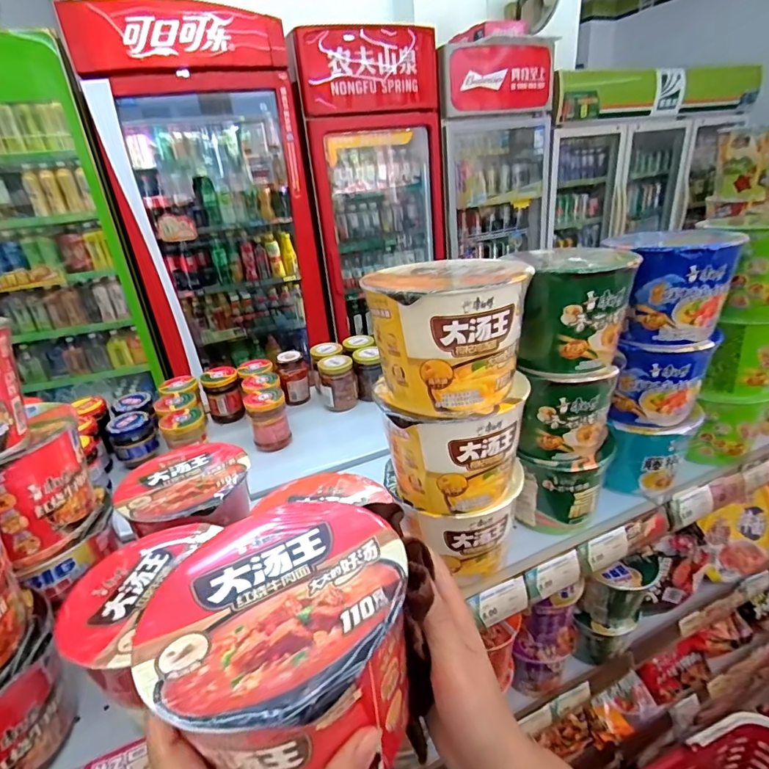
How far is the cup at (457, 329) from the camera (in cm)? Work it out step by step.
Opposite edges: (359, 280), (531, 279)
Real span ≈ 15.3 cm
Apparent span = √((531 − 359)² + (280 − 279)²) = 172 px
Focal length ≈ 460 px
Depth = focal length × real span ÷ apparent span = 460 × 15.3 ÷ 172 = 40.9 cm
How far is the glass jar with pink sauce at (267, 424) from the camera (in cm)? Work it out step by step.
Opposite edges: (262, 391), (275, 452)
Real span ≈ 10.5 cm
Apparent span = √((275 − 262)² + (452 − 391)²) = 62 px
Depth = focal length × real span ÷ apparent span = 460 × 10.5 ÷ 62 = 77.9 cm
